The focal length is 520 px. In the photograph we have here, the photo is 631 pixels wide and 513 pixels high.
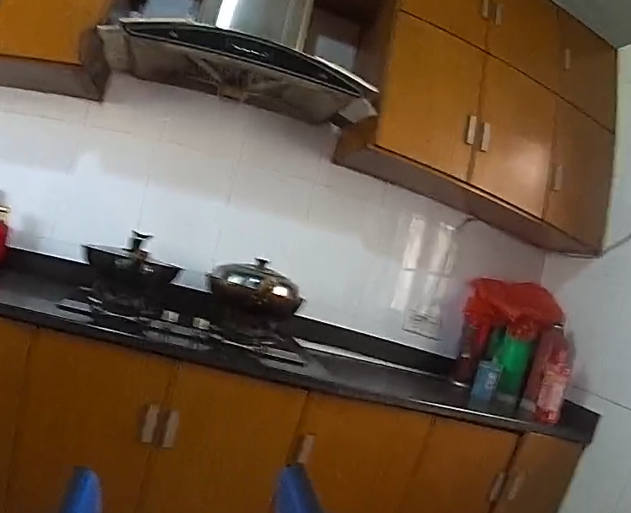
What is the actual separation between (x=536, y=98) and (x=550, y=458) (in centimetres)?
131.0

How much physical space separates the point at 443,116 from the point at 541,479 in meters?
1.291

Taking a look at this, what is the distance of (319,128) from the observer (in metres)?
1.981

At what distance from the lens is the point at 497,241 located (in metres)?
2.226

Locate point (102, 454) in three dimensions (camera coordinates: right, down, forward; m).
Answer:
(-0.554, 0.519, 1.216)

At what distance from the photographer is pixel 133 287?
56.63 inches

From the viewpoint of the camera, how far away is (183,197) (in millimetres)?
1829

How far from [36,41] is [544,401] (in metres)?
2.094

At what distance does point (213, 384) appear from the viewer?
51.24 inches

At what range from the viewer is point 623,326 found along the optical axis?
5.729ft

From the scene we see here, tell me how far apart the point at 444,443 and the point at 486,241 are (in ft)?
3.315

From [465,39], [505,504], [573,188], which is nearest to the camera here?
[505,504]

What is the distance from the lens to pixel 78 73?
143.8 cm

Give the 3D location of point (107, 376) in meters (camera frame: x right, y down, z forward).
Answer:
(-0.526, 0.300, 1.220)

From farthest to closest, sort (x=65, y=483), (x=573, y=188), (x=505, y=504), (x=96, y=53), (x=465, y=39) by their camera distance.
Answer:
(x=573, y=188), (x=465, y=39), (x=505, y=504), (x=96, y=53), (x=65, y=483)

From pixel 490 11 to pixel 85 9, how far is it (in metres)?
1.435

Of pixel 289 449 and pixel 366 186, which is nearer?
pixel 289 449

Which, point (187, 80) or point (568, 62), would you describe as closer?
point (187, 80)

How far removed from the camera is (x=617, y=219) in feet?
6.262

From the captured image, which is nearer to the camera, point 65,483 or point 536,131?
point 65,483

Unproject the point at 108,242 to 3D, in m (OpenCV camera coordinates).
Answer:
(-0.728, -0.065, 1.749)

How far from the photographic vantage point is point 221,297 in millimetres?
1553

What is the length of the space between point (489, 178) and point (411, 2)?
2.197 feet
